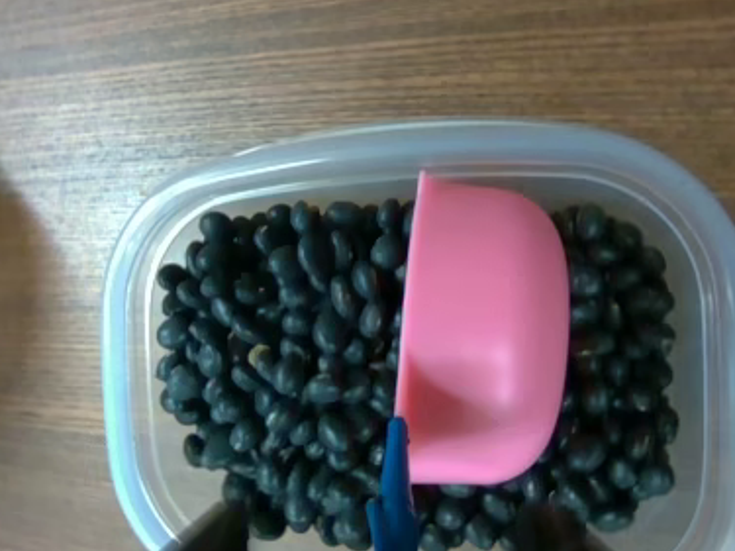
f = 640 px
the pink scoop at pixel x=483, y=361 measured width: 3 centimeters
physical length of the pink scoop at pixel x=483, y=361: 6 centimeters
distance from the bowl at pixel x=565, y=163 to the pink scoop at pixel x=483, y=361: 5 centimeters
